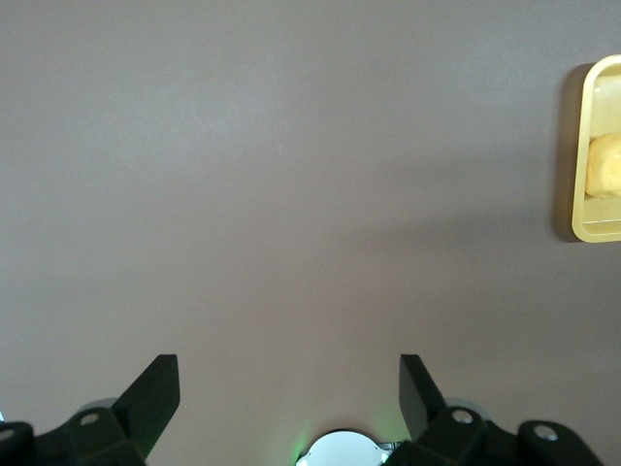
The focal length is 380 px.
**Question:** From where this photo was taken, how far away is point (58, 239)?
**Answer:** About 63.1 cm.

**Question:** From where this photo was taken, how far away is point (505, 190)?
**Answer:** About 57.5 cm.

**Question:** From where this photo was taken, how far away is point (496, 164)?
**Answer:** About 56.6 cm.

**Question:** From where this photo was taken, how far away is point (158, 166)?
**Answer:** About 59.3 cm.

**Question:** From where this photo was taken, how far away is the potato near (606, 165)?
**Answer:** About 52.0 cm.

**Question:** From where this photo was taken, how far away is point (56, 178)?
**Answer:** About 60.5 cm.

